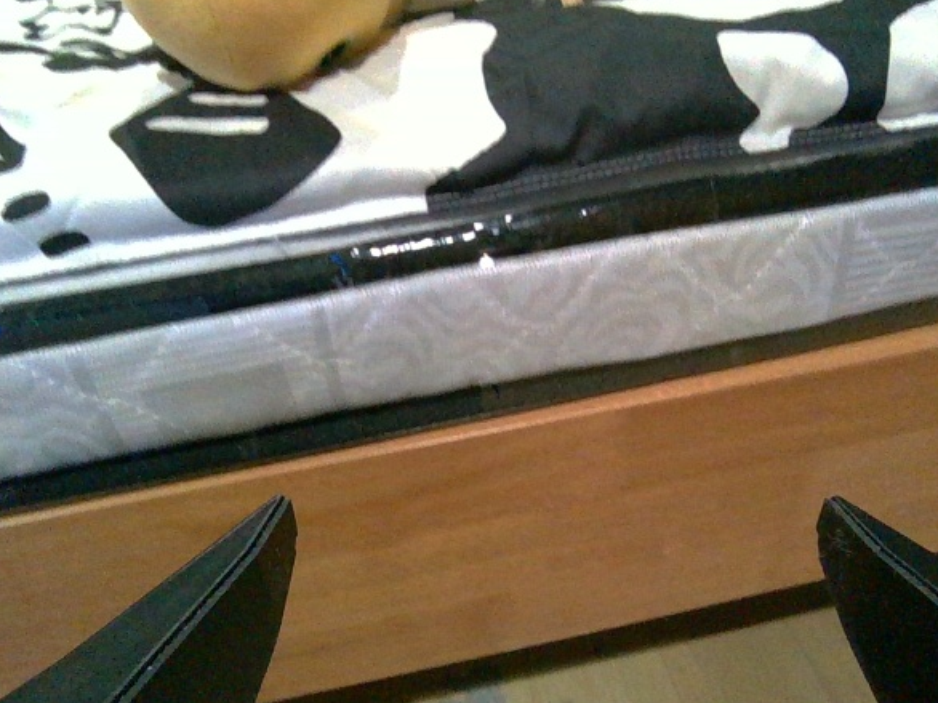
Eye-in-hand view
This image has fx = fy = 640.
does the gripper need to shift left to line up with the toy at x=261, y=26 Yes
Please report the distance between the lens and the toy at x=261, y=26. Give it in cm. Approx. 21.7 cm
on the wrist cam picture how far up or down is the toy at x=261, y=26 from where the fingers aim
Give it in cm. 6.6 cm up
